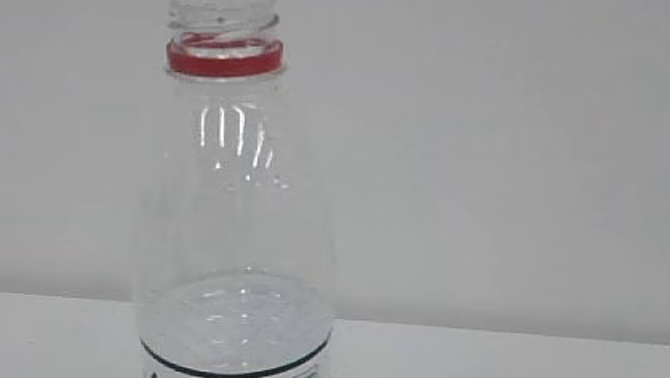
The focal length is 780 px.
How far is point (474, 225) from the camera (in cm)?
47.8
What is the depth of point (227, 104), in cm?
20.8
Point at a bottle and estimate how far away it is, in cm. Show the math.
Position in the image: (234, 253)
Endpoints: (139, 322), (332, 326)
Span in the image = √((332 − 139)² + (326 − 322)²) = 193 px
Real span ≈ 5.9 cm
Distance = focal length × real span ÷ span in the image = 780 × 5.9 ÷ 193 = 23.8 cm
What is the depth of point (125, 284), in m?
0.535
